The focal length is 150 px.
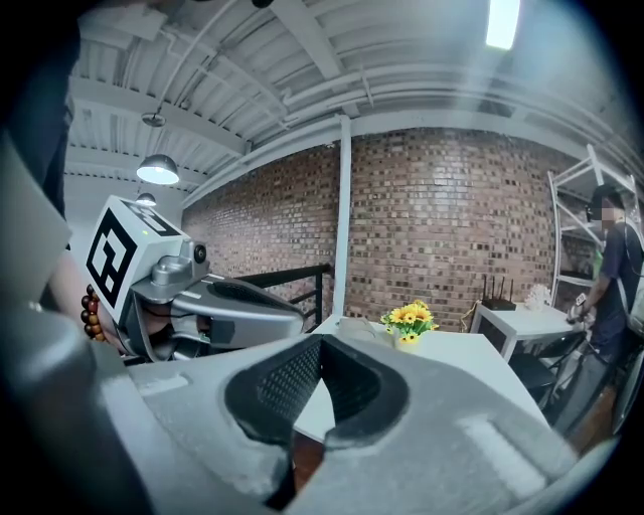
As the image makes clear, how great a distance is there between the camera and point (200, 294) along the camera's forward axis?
10.3 centimetres

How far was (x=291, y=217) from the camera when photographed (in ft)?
5.70

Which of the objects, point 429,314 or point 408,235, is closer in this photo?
point 429,314

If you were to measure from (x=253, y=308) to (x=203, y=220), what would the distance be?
3.79 m

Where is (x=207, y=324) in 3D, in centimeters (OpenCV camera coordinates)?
(-8.5, 5.0, 9.1)

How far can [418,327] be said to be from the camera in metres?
0.46

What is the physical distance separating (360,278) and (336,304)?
33.4 centimetres

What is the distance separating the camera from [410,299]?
47.58 inches

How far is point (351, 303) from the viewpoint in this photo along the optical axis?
4.754ft

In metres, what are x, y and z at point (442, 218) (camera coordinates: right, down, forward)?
(1.005, -0.319, 1.070)

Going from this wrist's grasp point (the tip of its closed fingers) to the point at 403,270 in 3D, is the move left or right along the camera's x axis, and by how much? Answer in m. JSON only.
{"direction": "right", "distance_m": 0.706}

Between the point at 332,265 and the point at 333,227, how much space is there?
1.238 ft

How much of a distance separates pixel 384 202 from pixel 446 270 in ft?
2.61

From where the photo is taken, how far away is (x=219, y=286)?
0.13 m

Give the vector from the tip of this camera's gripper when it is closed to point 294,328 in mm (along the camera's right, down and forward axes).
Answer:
(-18, 10, 18)

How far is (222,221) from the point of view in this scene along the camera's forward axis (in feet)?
7.88

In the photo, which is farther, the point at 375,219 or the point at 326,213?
the point at 326,213

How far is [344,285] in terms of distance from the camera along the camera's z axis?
1334 millimetres

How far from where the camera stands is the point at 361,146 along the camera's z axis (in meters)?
1.34

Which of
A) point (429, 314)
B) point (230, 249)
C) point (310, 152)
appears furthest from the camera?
point (230, 249)

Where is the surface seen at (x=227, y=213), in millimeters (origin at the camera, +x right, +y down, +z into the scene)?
(-1642, -742, 2332)

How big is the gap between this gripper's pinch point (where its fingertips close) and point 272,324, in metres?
0.03

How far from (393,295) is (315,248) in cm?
90.2

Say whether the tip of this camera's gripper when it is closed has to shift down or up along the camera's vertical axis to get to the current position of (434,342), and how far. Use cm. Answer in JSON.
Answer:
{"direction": "down", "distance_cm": 30.5}

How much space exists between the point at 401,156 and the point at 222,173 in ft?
9.19

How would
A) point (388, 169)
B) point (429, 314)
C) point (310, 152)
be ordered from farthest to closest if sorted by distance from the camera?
1. point (310, 152)
2. point (388, 169)
3. point (429, 314)
